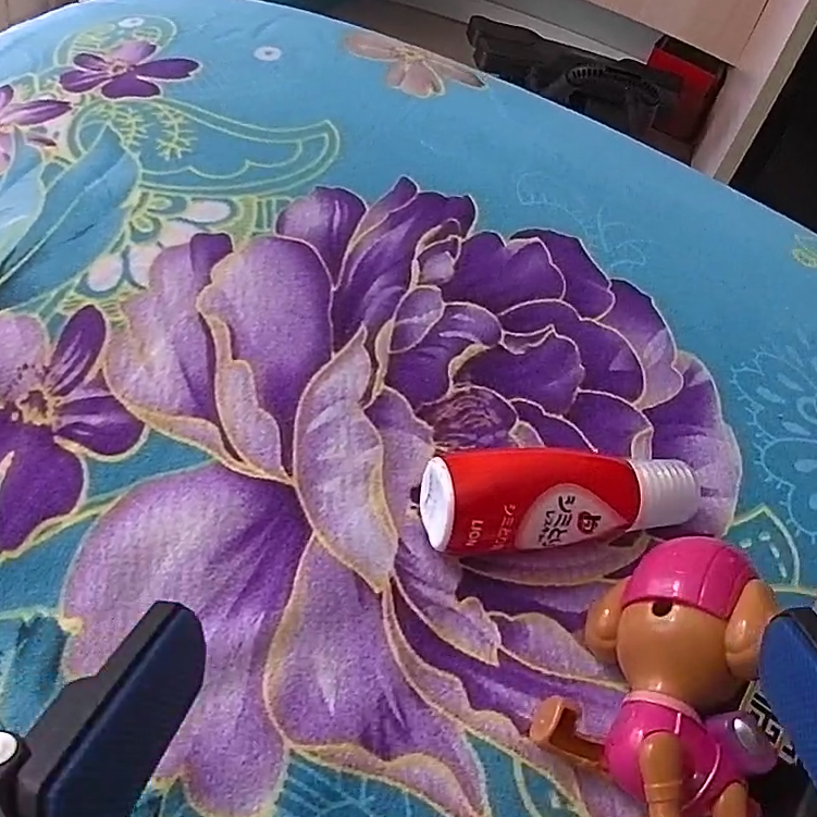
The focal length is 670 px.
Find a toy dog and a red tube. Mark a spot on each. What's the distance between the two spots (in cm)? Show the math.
Toy dog: pixel (684, 624), depth ≈ 13.1 cm
Red tube: pixel (521, 497), depth ≈ 15.2 cm
Difference across the image ≈ 4.2 cm
Depth difference = 15.2 - 13.1 = 2.1 cm
Straight-line distance = √(difference across the image² + depth difference²) = √(4.2² + 2.1²) = 4.7 cm
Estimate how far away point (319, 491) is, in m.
0.160
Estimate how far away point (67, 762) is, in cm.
6.3
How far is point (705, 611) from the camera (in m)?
0.130
